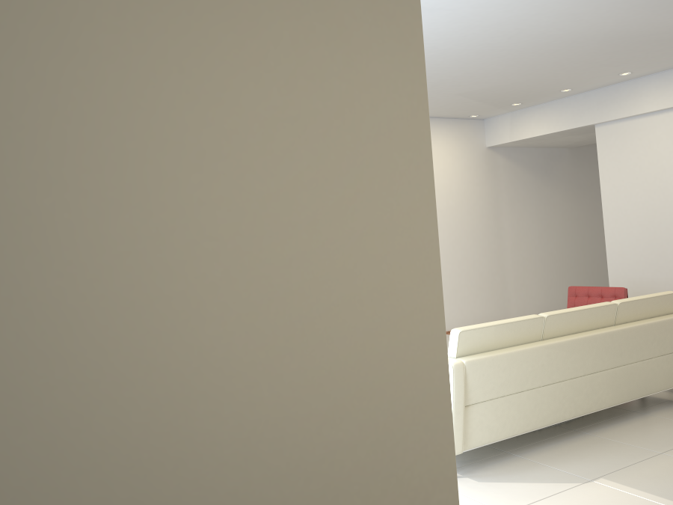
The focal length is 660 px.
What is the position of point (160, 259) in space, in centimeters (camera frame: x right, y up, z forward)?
(-44, -2, 166)

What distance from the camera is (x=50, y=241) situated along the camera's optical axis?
153cm

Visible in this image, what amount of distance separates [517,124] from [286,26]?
8150 mm

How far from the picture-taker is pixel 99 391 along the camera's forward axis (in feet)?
5.21

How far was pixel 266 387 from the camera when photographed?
70.9 inches

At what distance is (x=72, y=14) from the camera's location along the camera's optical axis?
1557mm

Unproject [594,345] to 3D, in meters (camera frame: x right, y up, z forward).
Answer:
(1.84, -0.66, 4.75)

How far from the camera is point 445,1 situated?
463cm

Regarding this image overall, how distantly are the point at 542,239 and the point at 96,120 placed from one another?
385 inches

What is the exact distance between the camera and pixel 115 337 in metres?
1.61

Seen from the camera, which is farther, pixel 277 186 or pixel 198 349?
pixel 277 186

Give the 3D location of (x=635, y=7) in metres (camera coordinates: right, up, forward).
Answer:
(2.36, 1.93, 5.05)

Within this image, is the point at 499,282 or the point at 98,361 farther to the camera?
the point at 499,282

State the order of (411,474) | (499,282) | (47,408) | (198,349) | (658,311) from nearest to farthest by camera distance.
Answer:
(47,408) < (198,349) < (411,474) < (658,311) < (499,282)

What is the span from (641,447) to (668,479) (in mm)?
578

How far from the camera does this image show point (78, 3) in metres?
1.56

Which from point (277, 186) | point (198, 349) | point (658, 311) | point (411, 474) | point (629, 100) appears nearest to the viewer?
point (198, 349)

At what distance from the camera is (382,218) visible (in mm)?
1996

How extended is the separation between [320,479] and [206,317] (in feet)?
1.85

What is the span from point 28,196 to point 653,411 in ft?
16.9

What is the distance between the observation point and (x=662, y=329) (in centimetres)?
515

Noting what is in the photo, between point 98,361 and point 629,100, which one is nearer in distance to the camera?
point 98,361

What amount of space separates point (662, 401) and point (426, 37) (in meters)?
3.63
